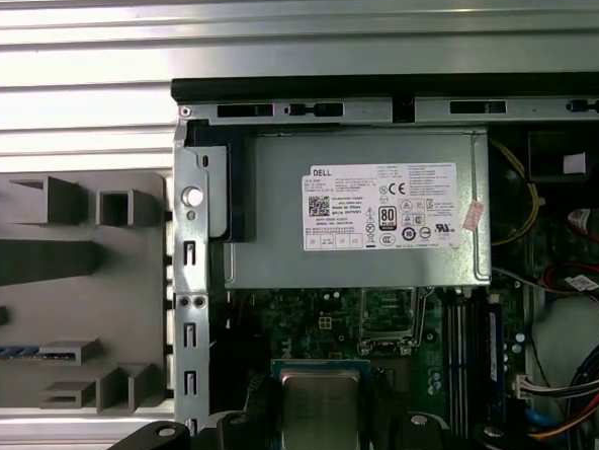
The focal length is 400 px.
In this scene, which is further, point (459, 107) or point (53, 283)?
point (53, 283)

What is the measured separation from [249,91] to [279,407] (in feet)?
0.46

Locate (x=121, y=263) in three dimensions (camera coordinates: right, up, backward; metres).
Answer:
(-0.158, -0.034, -0.353)

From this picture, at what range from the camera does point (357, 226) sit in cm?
20.0

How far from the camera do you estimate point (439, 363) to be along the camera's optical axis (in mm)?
336

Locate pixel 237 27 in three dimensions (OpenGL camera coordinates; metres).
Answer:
(-0.057, 0.181, -0.370)

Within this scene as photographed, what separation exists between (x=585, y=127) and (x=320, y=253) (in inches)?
5.78

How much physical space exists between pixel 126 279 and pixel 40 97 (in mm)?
188

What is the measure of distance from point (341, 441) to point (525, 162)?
163 mm

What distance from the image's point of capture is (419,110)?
0.19 m

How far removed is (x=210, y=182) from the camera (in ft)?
0.62

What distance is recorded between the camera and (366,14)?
14.53 inches

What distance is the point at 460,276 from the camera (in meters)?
0.20

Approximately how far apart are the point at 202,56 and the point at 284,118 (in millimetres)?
219

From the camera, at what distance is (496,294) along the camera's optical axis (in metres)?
0.32

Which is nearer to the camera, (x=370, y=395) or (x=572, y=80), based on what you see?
(x=370, y=395)

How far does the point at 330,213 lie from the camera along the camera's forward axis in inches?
7.90

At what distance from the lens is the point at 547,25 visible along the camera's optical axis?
0.37 m

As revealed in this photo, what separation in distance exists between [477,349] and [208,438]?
287mm

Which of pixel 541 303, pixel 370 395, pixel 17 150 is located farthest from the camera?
pixel 17 150

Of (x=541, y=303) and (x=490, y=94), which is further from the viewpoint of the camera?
(x=541, y=303)

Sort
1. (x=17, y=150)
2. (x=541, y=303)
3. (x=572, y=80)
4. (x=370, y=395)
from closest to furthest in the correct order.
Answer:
1. (x=370, y=395)
2. (x=572, y=80)
3. (x=541, y=303)
4. (x=17, y=150)

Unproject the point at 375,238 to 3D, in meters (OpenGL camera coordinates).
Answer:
(0.038, -0.007, -0.200)
